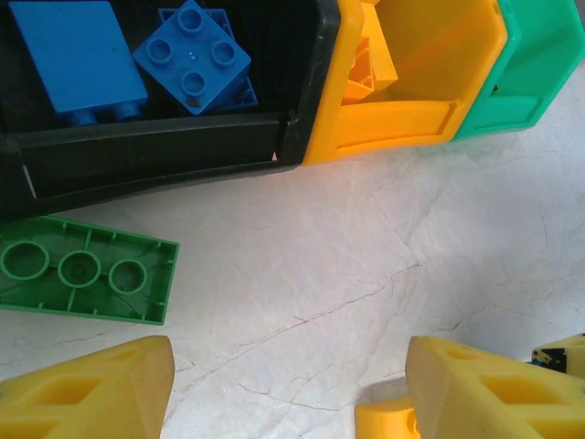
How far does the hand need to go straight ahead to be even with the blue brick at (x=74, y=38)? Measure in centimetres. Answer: The blue brick at (x=74, y=38) is 7.0 cm ahead.
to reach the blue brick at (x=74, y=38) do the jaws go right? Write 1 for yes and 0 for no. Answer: 0
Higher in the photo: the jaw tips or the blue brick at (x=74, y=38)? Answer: In the photo, the blue brick at (x=74, y=38) appears higher than the jaw tips.
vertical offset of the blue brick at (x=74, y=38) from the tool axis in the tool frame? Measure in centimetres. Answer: The gripper should go 7.5 cm up.
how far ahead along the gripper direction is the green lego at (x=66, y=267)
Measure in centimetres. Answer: Roughly 3.6 cm ahead of the tips.
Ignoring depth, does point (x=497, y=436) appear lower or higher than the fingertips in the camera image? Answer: Point (x=497, y=436) is lower in the camera image.
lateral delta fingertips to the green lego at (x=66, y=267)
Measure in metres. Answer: 0.078 m to the left or so.
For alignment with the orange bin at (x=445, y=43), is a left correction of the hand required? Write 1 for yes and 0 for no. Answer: 0
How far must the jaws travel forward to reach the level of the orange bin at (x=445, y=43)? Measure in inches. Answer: 6.6 in or so.
